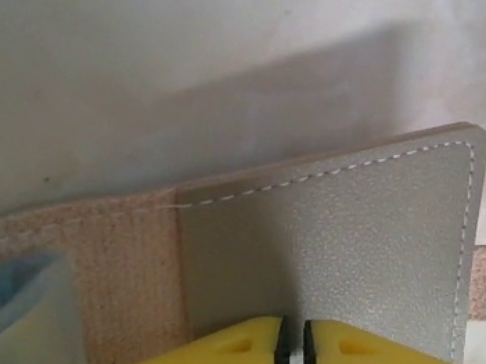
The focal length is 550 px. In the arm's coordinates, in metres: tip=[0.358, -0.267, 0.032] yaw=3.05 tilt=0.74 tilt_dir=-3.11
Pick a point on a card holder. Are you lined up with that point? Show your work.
Card holder: pixel (330, 240)
Spot straight below the gripper: (240, 300)
Offset right in the picture ≈ 0.011 m
Offset up in the picture ≈ 0.015 m
Picture right, in the arm's axes = (cos(yaw), sin(yaw)) = (cos(3.05), sin(3.05)) = (-0.996, 0.091)
Picture up, in the arm's axes = (-sin(yaw), cos(yaw)) = (-0.091, -0.996)
Move = offset right * picture right + offset up * picture up = 0.011 * (-0.996, 0.091) + 0.015 * (-0.091, -0.996) = (-0.012, -0.014) m
New position = tip + move = (0.358, -0.267) + (-0.012, -0.014) = (0.346, -0.281) m
Distance to move = sqrt((-0.012)^2 + (-0.014)^2) = 0.018 m
Lined up (within 0.02 m)? 0.018 < 0.02, so yes
